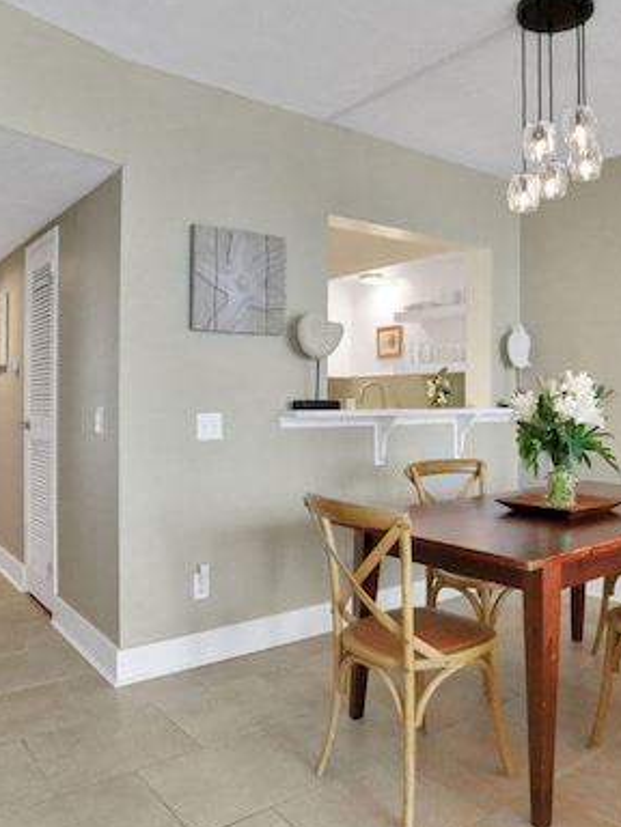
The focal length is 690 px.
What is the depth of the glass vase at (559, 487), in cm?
255.3
